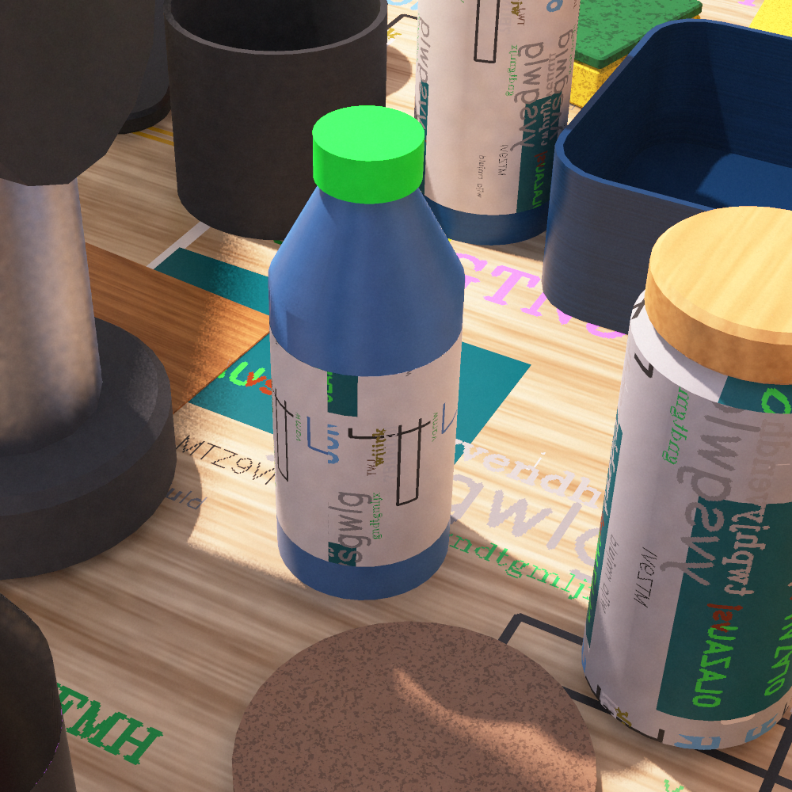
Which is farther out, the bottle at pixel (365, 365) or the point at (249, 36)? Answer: That's the point at (249, 36).
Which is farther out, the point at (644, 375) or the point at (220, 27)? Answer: That's the point at (220, 27).
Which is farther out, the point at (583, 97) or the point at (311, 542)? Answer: That's the point at (583, 97).
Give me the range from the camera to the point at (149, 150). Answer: 695 millimetres, roughly.
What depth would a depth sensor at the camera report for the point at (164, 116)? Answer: Around 715 millimetres.
